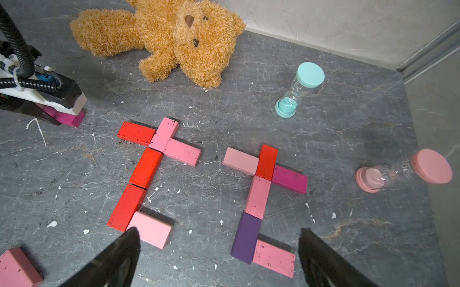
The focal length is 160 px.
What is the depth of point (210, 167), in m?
0.29
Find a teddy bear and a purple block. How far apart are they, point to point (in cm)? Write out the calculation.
Teddy bear: pixel (189, 32), depth ~ 27.6 cm
Purple block: pixel (243, 248), depth ~ 23.8 cm
Offset across the image ~ 33.5 cm
Depth offset = 27.6 - 23.8 = 3.8 cm
Straight-line distance = sqrt(offset across the image**2 + depth offset**2) = sqrt(33.5**2 + 3.8**2) = 33.7 cm
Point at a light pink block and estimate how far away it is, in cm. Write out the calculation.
Pixel: (272, 257)
Edge pixels: (255, 250), (294, 266)
Size in pixels = sqrt((294 - 255)**2 + (266 - 250)**2) = 42 px
True size ~ 6.1 cm
Depth = focal length * true size / size in pixels = 160 * 6.1 / 42 = 23.2 cm
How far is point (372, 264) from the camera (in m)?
0.26
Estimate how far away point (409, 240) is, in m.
0.27
